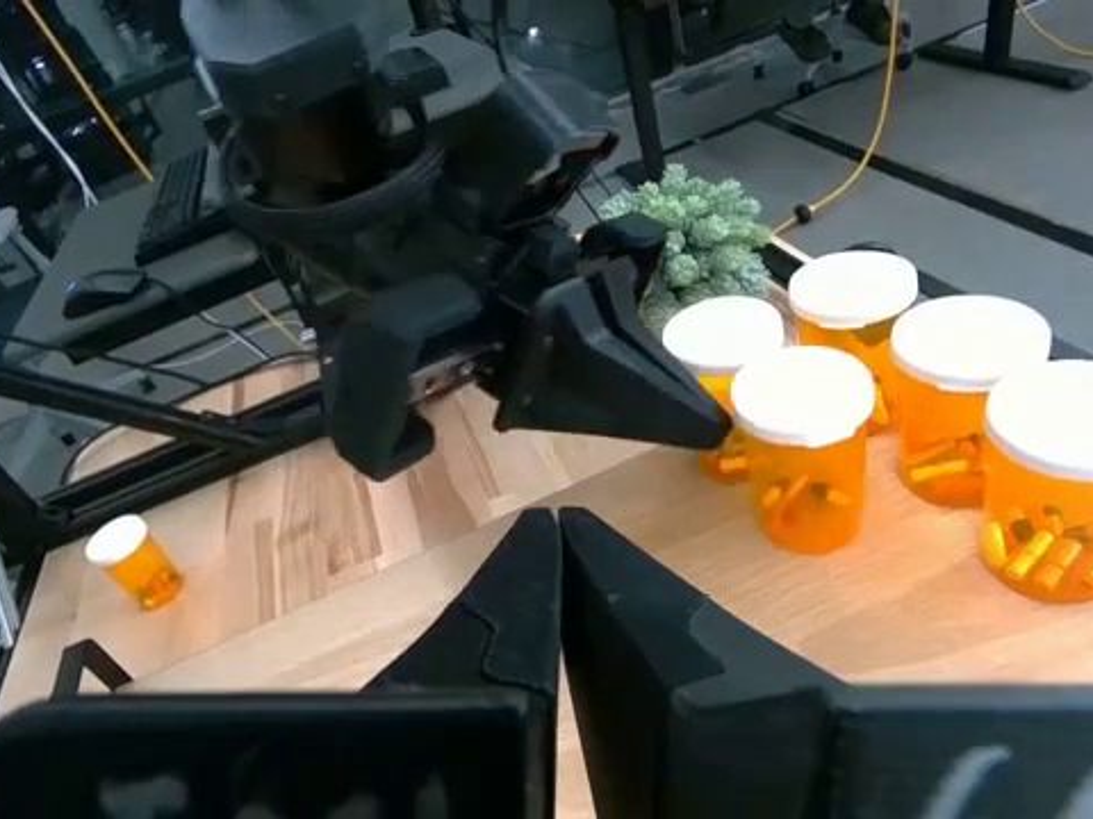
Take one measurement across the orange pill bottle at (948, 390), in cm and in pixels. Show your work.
Actual size ≈ 7.5 cm
Opposite edges: (906, 483), (992, 297)
Size in pixels = √((992 - 906)² + (483 - 297)²) = 205 px
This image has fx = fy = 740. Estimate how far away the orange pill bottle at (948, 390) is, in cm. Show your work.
Depth = focal length × actual size / size in pixels = 740 × 7.5 / 205 = 27.1 cm
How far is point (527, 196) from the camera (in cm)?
27.0
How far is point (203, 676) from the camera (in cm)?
31.8
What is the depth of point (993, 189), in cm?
217.5
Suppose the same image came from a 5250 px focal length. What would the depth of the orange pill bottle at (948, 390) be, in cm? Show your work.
Depth = focal length × actual size / size in pixels = 5250 × 7.5 / 205 = 192.1 cm
